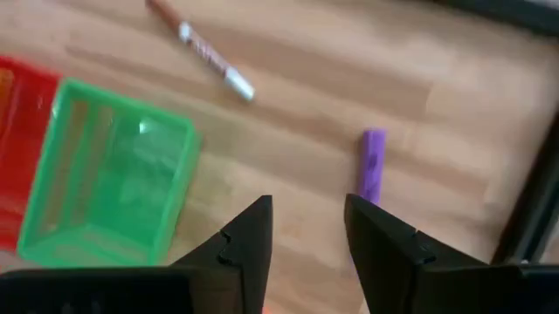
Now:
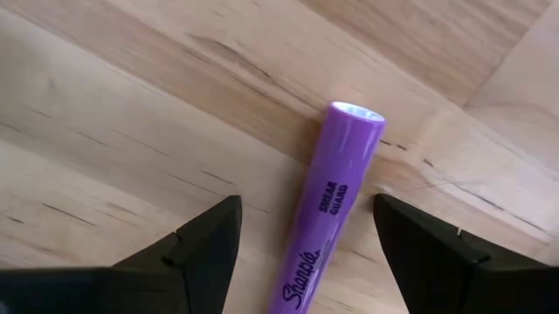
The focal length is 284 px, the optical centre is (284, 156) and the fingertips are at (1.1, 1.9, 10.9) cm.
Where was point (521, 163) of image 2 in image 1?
[453, 140]
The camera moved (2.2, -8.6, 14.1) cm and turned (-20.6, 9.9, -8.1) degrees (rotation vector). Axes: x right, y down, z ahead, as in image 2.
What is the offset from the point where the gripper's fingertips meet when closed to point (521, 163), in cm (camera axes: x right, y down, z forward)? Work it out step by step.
Match in image 1: (453, 140)
Lens distortion: small
Corrected for the turn = (453, 140) rotated by (20.6, -9.9, 8.1) degrees = (409, 58)
Shift in x = 409 - 521 = -112 px
Pixels from centre = 409 - 284 = 125 px
Depth = (focal length * move right - pixels from centre * move ahead) / shift = (284 * 2.2 - 125 * 14.1) / (-112) = (624.8 - 1762.5) / (-112) = -1137.7 / (-112) = 10.2 cm
Right of the camera = (x - centre x) * depth / focal length = (521 - 284) * 10.2 / 284 = 8.5 cm
Down from the camera = (y - centre y) * depth / focal length = (163 - 156) * 10.2 / 284 = 0.3 cm
Offset = (right, down, depth) - fingertips = (8.5, 0.3, 10.2) - (1.1, 1.9, 10.9) = (7.4, -1.6, -0.7) cm
If I closed now, would that point be between the fingertips? no
